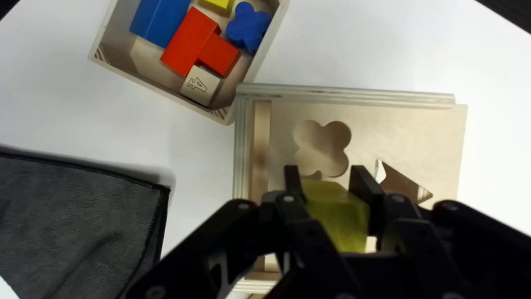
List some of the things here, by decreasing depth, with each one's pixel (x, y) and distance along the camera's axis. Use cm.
- dark gray cloth: [67, 230], 34.3 cm
- wooden tray: [124, 53], 30.8 cm
- wooden number cube: [200, 85], 29.7 cm
- red block: [197, 39], 29.1 cm
- blue rectangular block: [156, 21], 28.2 cm
- blue flower-shaped block: [248, 29], 28.1 cm
- wooden shape sorter box: [420, 136], 20.9 cm

